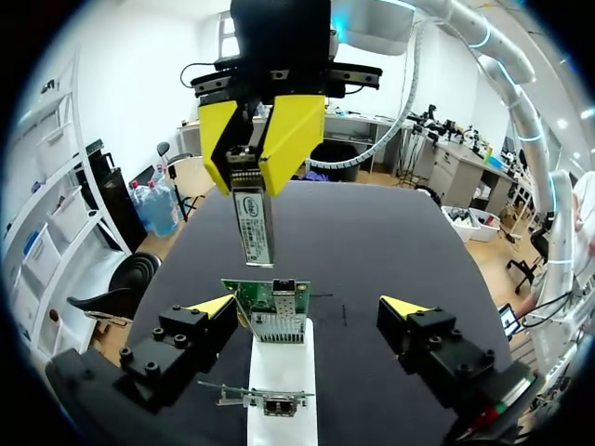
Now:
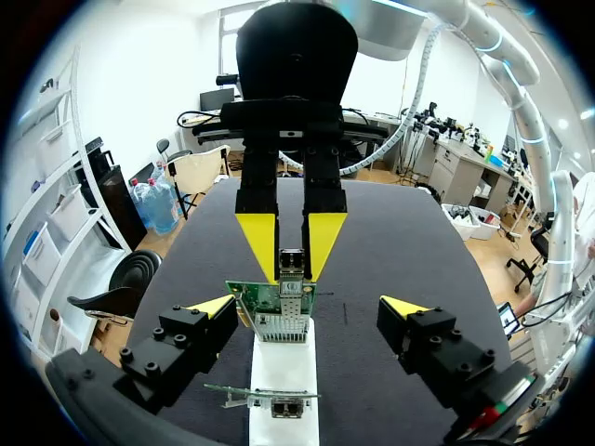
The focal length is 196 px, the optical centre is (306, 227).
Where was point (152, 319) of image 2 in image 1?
[151, 319]
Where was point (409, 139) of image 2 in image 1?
[408, 142]
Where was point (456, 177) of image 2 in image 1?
[455, 179]
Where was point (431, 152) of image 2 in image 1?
[431, 155]
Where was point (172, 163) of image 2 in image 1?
[172, 165]
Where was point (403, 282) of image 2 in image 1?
[402, 282]
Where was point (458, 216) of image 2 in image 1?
[458, 217]
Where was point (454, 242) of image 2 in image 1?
[454, 244]
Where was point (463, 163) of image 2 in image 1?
[462, 165]
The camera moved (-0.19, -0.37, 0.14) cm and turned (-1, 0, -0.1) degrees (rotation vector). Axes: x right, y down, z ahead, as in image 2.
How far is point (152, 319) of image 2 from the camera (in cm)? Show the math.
Same point in image 1: (151, 319)
Lens distortion: too large to triangulate
Depth by eye: about 21.8 cm
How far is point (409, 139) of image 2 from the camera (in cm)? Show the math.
Same point in image 1: (408, 142)
Lens distortion: too large to triangulate
Depth by eye: about 210.8 cm
